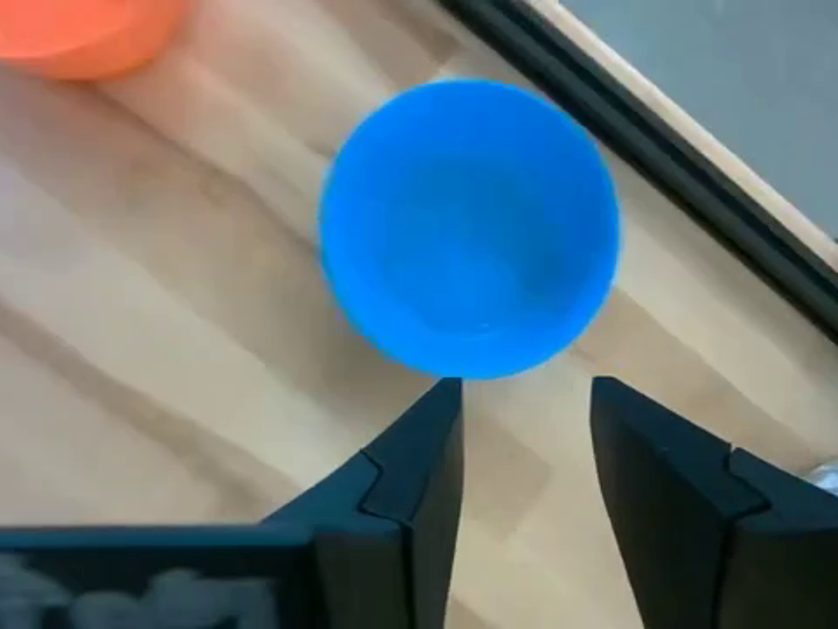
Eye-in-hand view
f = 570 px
The sideways direction that takes the gripper toward the blue mini bowl at (472, 236) is left.
Direction to move the gripper sideways, away from the orange bowl at (18, 35): right.
In image terms, the vertical direction the blue mini bowl at (472, 236) must move to reach the orange bowl at (18, 35) is up.
